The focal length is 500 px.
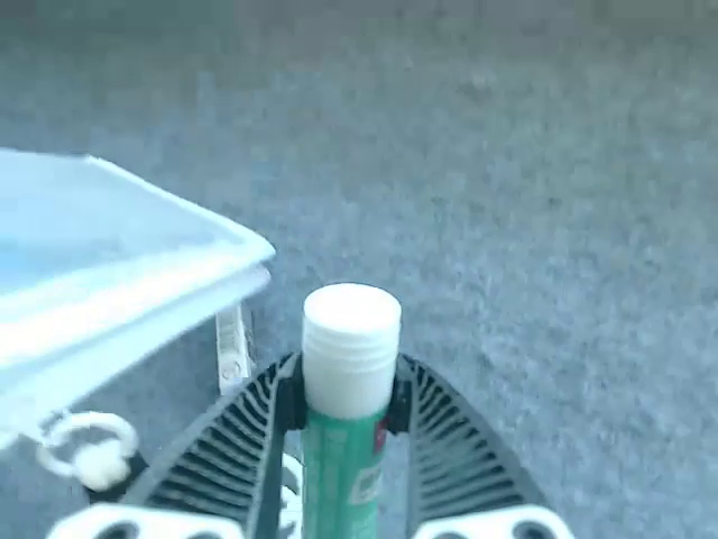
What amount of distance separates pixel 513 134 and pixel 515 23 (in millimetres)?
116

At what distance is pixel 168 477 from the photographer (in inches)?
3.32

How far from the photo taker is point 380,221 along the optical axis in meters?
0.319

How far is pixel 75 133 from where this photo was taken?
0.432m

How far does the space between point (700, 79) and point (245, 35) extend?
361 mm

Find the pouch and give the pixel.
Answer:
(102, 258)

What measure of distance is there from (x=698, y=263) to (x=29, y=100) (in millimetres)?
556

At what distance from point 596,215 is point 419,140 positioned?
126 millimetres

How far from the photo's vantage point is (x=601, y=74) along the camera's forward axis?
13.66 inches

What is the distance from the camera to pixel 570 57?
36.1cm

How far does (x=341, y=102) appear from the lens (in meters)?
0.384

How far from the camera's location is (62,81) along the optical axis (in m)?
0.478

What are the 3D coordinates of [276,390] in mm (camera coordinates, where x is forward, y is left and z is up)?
(112, 22, -27)

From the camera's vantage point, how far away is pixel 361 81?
39.2cm

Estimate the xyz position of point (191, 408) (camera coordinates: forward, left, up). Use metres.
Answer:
(0.278, 0.100, -0.076)

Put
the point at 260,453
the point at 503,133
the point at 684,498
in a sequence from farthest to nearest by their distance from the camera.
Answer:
1. the point at 503,133
2. the point at 684,498
3. the point at 260,453

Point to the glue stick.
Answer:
(350, 349)

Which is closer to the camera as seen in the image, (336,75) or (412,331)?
(412,331)

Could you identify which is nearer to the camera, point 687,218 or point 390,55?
point 687,218
